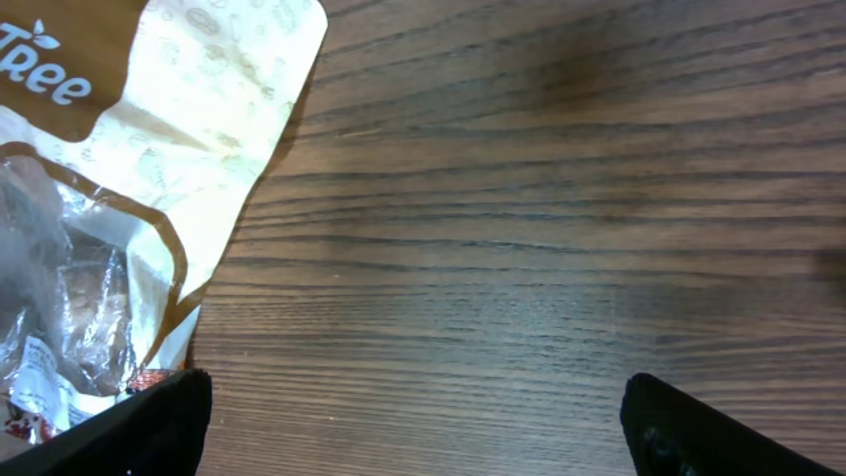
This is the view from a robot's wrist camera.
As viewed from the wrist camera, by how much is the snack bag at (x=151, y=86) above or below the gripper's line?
up 59 mm

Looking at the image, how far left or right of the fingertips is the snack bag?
left 82 mm

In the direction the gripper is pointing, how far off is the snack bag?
around 65 mm

